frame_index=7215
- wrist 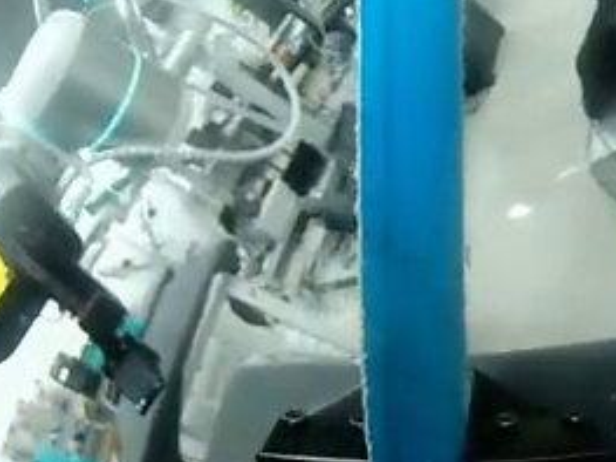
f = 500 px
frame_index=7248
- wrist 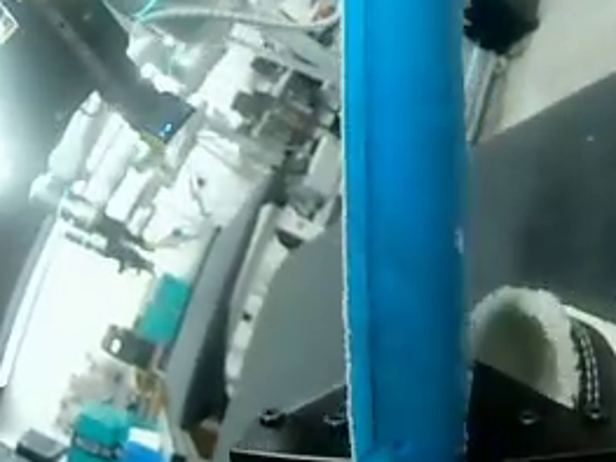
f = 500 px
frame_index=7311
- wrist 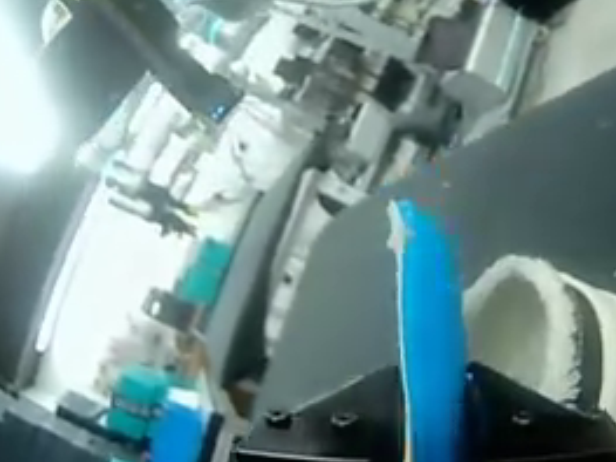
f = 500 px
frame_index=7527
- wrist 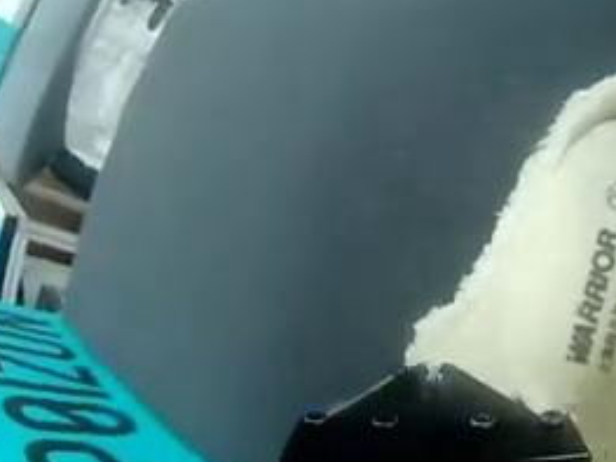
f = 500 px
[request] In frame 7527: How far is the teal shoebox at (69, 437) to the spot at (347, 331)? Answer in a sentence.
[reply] The 3D distance between the teal shoebox at (69, 437) and the spot at (347, 331) comes to 19 cm.
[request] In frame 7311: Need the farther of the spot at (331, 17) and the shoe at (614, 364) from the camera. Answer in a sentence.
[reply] Between the spot at (331, 17) and the shoe at (614, 364), the more distant from the lens is the spot at (331, 17).
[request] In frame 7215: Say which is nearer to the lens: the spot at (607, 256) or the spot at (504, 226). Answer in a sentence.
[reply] Checking the spot at (607, 256) against the spot at (504, 226), the one with less depth is the spot at (607, 256).
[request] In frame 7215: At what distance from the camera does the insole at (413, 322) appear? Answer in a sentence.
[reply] From the lens, the insole at (413, 322) is about 6 cm away.
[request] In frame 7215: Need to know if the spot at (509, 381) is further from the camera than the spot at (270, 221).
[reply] no
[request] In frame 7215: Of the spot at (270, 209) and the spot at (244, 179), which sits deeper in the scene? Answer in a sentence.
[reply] Given the spot at (270, 209) and the spot at (244, 179), the farther one from the lens is the spot at (244, 179).
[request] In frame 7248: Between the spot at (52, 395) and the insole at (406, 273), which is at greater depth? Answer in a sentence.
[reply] As for the spot at (52, 395) and the insole at (406, 273), the farther away is the spot at (52, 395).
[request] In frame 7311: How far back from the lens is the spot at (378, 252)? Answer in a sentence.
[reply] The distance from the camera to the spot at (378, 252) is 41 cm.
